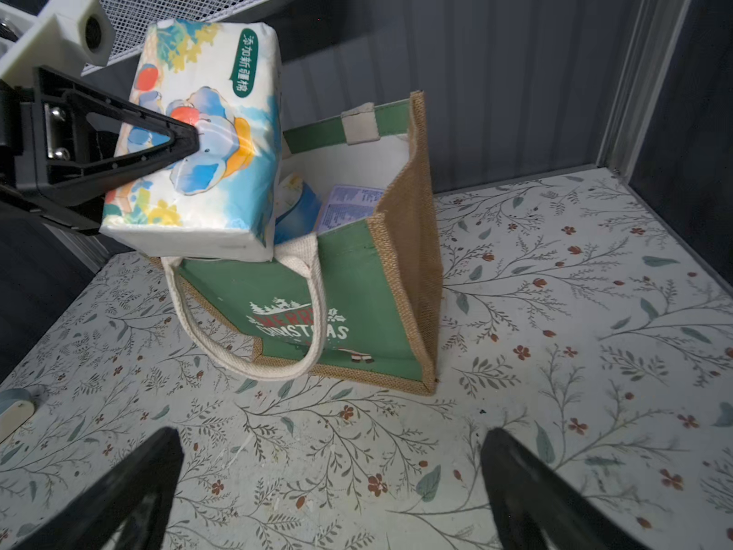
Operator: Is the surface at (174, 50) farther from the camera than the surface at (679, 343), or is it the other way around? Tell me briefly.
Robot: The surface at (679, 343) is more distant.
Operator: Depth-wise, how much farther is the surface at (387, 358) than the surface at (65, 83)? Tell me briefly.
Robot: That's about 19.3 centimetres.
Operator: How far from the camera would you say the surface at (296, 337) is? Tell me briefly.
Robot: It's about 32.6 centimetres away.
